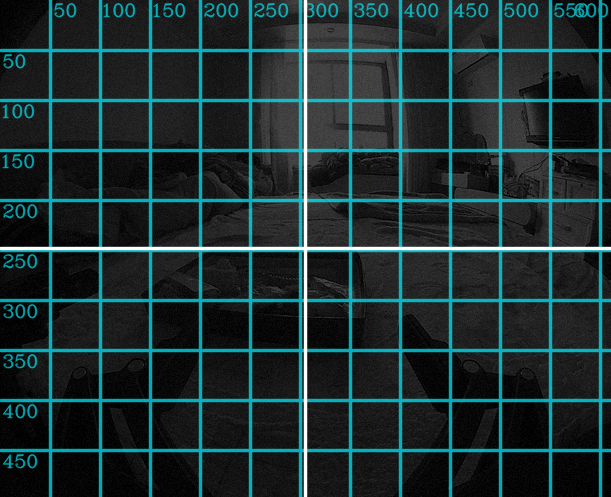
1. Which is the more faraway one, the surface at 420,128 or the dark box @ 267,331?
surface at 420,128
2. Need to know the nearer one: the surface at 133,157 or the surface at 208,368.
surface at 208,368
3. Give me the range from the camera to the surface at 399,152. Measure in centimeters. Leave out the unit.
279.3
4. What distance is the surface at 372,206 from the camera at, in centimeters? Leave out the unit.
87.2
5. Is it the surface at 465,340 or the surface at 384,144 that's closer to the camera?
surface at 465,340
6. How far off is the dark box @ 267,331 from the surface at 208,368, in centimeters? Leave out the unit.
7.6
